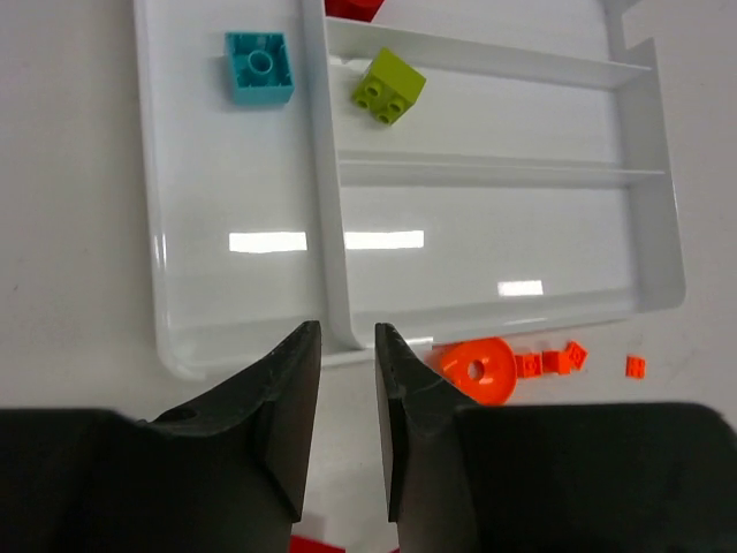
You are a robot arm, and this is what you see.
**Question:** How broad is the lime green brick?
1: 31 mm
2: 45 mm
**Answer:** 1

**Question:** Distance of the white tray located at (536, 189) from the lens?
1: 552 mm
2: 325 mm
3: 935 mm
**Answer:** 2

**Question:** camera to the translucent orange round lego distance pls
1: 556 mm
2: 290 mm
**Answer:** 2

